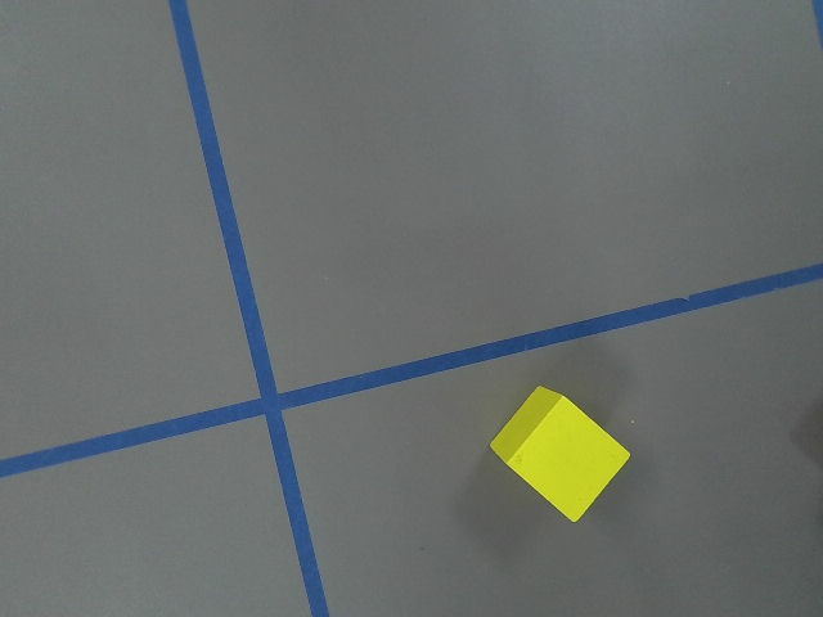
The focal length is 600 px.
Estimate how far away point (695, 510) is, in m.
0.381
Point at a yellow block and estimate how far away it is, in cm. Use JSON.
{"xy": [549, 442], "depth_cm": 32.3}
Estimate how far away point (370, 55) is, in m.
0.362
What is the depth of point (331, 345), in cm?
36.1
